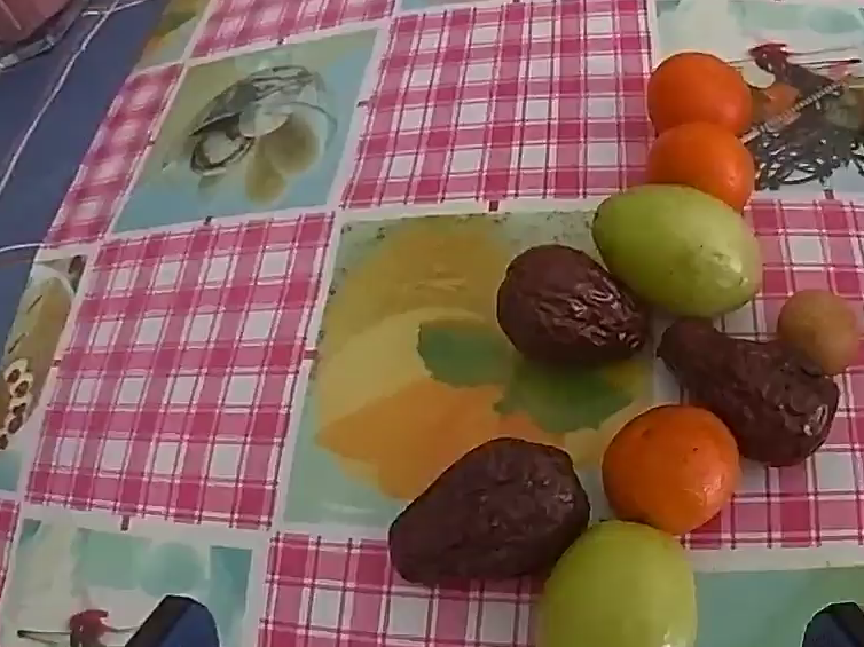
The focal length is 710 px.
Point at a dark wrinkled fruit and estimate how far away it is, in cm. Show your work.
Pixel: (507, 507)
Edges: (482, 443), (493, 578)
Apparent size = sqrt((493 - 482)^2 + (578 - 443)^2) = 135 px
True size ≈ 3.5 cm
Depth = focal length * true size / apparent size = 710 * 3.5 / 135 = 18.4 cm
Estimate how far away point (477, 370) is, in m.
0.23
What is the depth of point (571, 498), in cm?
17.5
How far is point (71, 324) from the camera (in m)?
0.27
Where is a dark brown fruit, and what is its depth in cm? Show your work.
Pixel: (564, 310)
Edges: (496, 305), (643, 305)
Apparent size = 643 - 496 = 147 px
True size ≈ 4.3 cm
Depth = focal length * true size / apparent size = 710 * 4.3 / 147 = 20.8 cm
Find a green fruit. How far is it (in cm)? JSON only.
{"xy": [615, 616], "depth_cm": 15.4}
